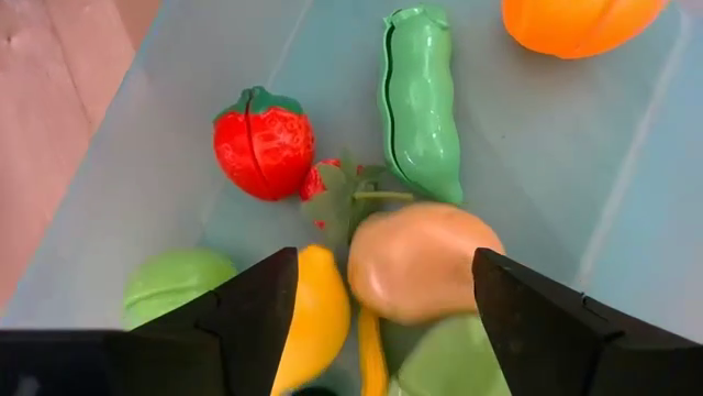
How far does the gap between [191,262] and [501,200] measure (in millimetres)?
131

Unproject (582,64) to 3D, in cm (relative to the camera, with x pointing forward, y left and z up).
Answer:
(15.1, -9.8, 5.9)

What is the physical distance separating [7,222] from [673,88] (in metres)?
0.356

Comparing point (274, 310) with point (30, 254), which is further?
point (30, 254)

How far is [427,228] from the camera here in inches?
4.84

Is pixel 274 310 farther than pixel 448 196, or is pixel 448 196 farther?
pixel 448 196

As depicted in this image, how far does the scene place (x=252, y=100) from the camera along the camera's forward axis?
14.4cm

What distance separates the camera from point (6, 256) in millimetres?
213

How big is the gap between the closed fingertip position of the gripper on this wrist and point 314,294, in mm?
30

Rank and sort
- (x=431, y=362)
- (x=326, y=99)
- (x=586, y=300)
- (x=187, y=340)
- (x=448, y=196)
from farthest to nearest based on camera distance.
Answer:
(x=326, y=99)
(x=448, y=196)
(x=431, y=362)
(x=586, y=300)
(x=187, y=340)

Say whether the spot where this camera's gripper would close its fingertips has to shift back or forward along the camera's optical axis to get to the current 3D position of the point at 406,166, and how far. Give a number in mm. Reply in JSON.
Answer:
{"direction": "forward", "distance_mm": 29}

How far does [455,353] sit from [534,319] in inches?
1.63

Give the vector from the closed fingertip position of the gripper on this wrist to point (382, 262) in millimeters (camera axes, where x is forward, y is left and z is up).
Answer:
(14, 0, -2)

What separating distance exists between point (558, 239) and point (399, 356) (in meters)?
0.079

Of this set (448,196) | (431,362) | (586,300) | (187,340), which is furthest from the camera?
(448,196)

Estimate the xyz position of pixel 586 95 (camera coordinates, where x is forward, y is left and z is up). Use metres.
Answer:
(0.149, -0.098, 0.045)

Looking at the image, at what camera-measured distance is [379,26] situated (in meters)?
0.177

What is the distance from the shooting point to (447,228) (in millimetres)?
123

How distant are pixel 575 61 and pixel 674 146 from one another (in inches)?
2.04

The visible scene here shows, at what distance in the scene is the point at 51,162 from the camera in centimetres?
21.7

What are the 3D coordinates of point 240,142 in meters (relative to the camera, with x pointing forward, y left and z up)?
(0.141, 0.046, 0.024)

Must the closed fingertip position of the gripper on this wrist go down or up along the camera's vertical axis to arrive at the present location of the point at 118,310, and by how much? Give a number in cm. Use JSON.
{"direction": "down", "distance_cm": 3.9}

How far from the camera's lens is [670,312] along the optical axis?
130 mm

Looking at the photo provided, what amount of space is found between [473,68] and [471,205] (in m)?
0.063

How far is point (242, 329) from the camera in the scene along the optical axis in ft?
0.212

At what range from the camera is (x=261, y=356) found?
7.5 cm

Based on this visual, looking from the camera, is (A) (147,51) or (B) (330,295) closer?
(B) (330,295)
